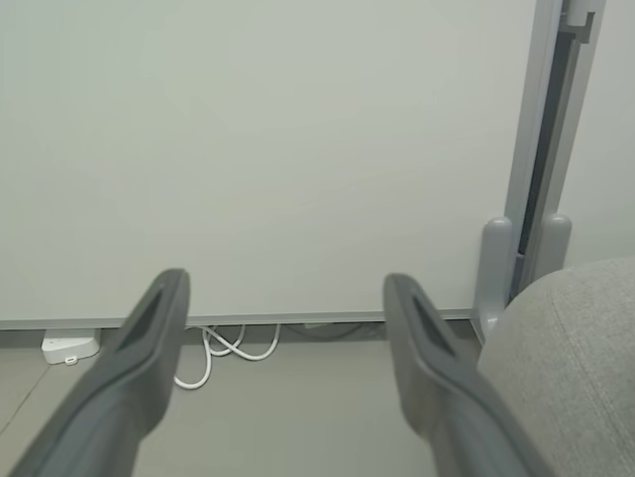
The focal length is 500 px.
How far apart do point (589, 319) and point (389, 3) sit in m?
0.41

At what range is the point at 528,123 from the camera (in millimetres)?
648

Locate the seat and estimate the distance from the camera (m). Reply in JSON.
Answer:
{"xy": [587, 386], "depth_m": 0.320}

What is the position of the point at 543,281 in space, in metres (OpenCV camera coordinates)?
(0.199, 0.038, 0.443)

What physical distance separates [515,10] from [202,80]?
37.8 cm

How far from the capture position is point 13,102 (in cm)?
63.4

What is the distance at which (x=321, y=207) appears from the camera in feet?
2.33

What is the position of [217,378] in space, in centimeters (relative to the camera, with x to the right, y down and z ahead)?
(-16.6, 23.2, 79.6)

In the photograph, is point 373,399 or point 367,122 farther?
point 373,399

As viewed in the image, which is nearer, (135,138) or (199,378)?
(135,138)

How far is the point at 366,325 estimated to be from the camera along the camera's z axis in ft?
2.93

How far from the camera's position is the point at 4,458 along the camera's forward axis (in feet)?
2.18

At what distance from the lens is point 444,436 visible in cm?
7.4

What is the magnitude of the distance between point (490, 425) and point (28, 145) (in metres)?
0.75

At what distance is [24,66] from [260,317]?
1.615ft

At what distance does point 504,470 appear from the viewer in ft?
0.21

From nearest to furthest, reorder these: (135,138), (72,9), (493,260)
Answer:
(72,9) → (135,138) → (493,260)

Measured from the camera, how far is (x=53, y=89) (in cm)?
62.6
